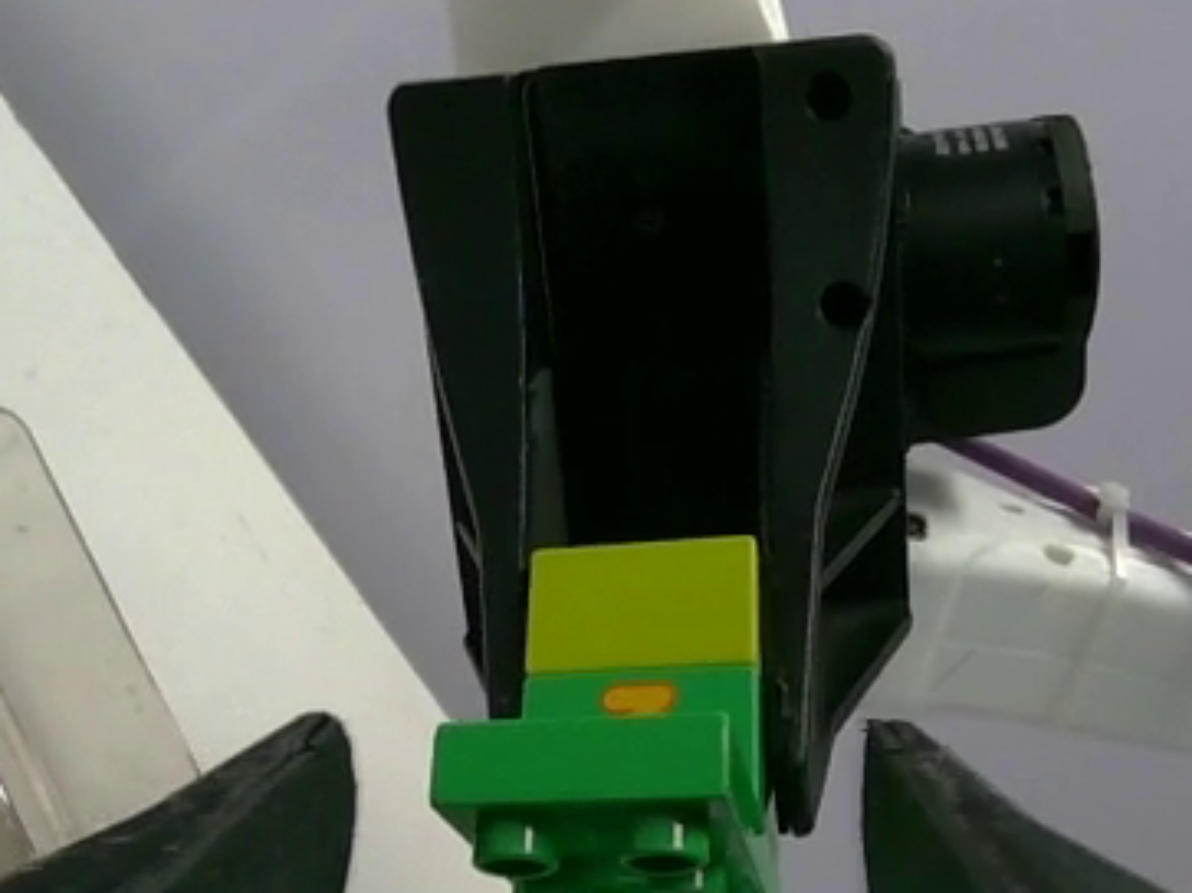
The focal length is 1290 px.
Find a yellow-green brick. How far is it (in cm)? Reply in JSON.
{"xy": [612, 605], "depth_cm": 17.6}
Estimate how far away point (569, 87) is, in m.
0.21
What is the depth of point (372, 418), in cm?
72.7
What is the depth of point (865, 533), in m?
0.21
